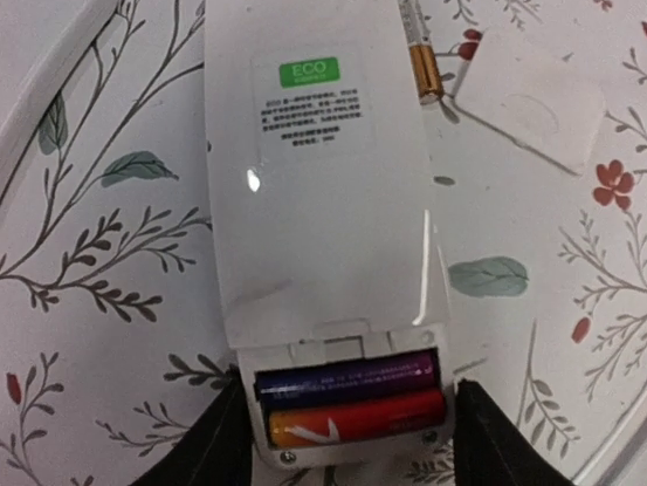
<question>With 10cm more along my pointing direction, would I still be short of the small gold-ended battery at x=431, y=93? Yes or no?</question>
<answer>no</answer>
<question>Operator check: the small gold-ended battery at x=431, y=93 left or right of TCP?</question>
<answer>right</answer>
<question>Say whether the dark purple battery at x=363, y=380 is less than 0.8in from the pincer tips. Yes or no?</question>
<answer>yes</answer>
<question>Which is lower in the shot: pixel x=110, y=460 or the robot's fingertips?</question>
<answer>pixel x=110, y=460</answer>
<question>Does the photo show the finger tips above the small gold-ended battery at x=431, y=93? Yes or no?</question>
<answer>no</answer>
